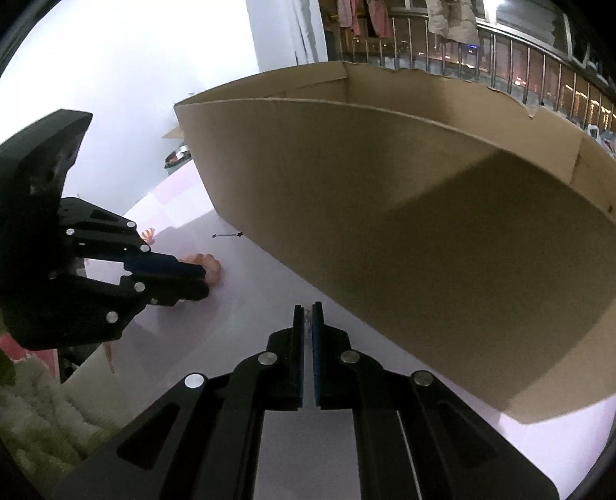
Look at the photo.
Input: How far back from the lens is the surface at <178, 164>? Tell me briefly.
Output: The surface at <178, 164> sits about 101.6 cm away.
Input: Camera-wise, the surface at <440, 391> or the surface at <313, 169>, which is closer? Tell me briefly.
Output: Going with the surface at <440, 391>.
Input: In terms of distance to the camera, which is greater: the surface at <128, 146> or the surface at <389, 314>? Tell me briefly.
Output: The surface at <128, 146>.
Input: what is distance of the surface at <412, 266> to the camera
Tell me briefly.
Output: Approximately 7.4 cm.
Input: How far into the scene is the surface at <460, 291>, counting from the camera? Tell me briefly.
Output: I'd estimate 6.3 cm.
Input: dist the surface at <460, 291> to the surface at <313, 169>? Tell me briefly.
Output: Around 6.4 cm, point to point.
